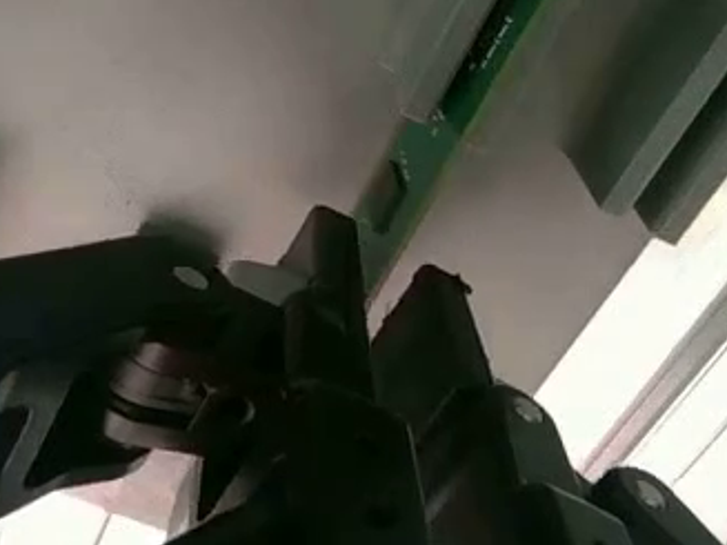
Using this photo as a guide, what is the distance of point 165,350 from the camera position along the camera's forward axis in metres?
0.105

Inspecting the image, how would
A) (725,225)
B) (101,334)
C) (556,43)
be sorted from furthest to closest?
1. (725,225)
2. (556,43)
3. (101,334)

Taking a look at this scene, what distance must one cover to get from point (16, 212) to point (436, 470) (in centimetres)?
9.7

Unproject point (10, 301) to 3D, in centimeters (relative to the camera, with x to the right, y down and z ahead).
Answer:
(-3.8, 0.3, 9.3)

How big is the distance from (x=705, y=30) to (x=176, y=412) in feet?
0.315

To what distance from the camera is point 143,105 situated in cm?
15.9

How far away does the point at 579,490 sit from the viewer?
11.4 cm

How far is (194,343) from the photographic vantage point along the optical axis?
0.111 metres

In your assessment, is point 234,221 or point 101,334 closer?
point 101,334

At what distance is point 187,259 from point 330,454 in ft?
0.142

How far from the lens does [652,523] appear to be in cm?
11.5

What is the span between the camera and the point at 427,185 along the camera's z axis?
14.7 centimetres

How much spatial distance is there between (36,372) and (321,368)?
35 mm

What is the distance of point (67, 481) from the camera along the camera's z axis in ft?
0.332

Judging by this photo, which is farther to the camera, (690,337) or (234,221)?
(690,337)

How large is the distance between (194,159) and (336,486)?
0.094 meters

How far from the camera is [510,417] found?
12.2cm

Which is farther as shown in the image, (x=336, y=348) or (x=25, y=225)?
(x=25, y=225)

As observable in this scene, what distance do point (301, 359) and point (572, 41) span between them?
8.0cm

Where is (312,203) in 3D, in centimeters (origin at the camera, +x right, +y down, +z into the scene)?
(-1.0, -1.3, 16.8)

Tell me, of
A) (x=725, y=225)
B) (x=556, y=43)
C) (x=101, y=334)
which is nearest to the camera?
(x=101, y=334)

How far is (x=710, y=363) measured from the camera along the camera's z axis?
0.635 feet

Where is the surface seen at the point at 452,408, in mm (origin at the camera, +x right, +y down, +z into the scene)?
(13, 20, 129)
